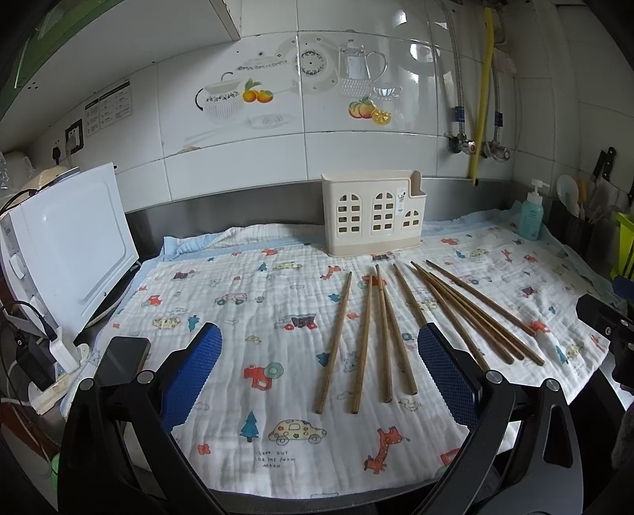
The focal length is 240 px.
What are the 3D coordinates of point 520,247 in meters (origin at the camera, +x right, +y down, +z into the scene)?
(0.469, -0.022, 0.430)

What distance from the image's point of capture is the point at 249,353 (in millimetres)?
259

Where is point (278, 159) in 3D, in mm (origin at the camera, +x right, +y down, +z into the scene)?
(-90, -209, 495)

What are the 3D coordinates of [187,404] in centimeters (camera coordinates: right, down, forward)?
(-4.9, 5.5, 6.8)

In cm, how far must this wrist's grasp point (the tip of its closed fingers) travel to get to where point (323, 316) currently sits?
18.7

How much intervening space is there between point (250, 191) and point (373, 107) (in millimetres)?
331

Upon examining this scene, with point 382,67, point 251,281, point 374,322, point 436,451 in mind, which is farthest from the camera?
point 382,67

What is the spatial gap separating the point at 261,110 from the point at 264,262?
0.320 meters

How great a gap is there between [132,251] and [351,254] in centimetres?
48.8

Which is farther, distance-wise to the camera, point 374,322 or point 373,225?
point 373,225

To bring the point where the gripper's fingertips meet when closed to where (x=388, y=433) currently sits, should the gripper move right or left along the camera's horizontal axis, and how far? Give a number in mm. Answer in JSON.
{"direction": "right", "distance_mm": 61}

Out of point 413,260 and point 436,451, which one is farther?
point 413,260

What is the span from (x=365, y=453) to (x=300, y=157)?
520mm

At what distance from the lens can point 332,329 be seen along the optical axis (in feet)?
0.953

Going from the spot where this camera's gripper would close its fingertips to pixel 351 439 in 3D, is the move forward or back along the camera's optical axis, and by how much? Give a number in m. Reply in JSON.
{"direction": "forward", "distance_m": 0.036}

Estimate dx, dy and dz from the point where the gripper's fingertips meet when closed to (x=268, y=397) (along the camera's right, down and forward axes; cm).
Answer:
(-5.0, 10.4, 7.7)

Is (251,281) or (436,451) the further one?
(251,281)

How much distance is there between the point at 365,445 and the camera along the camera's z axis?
6.26 inches

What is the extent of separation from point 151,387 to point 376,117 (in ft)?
1.893

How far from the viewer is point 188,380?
0.243 ft

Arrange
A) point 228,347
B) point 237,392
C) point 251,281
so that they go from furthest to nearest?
point 251,281 > point 228,347 > point 237,392

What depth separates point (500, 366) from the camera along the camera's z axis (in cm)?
20.1

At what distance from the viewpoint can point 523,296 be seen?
29.2cm

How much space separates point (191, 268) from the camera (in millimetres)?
432

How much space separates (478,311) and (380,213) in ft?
0.757

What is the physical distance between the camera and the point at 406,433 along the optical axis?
163mm

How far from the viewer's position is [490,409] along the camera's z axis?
47 mm
